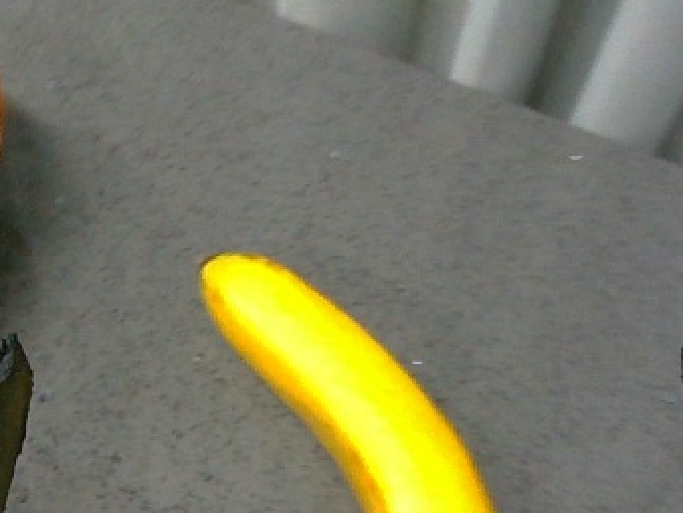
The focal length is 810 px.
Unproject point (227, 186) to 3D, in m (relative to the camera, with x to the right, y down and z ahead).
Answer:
(-0.057, -0.035, 0.394)

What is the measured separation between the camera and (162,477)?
29.0 cm

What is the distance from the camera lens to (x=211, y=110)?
0.434 meters

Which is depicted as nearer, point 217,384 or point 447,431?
point 447,431

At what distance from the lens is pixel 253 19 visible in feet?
1.643

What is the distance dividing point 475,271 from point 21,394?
30.0cm

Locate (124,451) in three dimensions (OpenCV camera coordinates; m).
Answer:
(-0.080, 0.071, 0.295)

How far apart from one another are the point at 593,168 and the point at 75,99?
282mm

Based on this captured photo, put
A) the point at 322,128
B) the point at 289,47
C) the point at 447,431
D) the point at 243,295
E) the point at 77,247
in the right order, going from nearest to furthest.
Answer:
the point at 447,431
the point at 243,295
the point at 77,247
the point at 322,128
the point at 289,47

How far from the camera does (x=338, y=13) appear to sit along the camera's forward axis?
0.487 meters

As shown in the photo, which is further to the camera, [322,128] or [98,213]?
[322,128]

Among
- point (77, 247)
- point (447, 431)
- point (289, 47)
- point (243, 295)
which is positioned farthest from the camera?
point (289, 47)

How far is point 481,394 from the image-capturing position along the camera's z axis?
0.333 m

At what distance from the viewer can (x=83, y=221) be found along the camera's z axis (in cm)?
36.7

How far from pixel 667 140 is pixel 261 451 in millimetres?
302

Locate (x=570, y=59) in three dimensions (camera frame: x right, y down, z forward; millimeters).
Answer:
(131, -113, 465)

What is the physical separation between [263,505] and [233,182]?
0.545 feet

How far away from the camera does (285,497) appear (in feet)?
0.958

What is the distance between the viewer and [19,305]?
331 millimetres

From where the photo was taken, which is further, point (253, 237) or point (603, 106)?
point (603, 106)

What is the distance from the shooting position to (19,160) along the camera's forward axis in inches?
15.31

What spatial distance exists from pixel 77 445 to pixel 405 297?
0.151m

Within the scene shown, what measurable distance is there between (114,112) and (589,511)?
29.4 cm
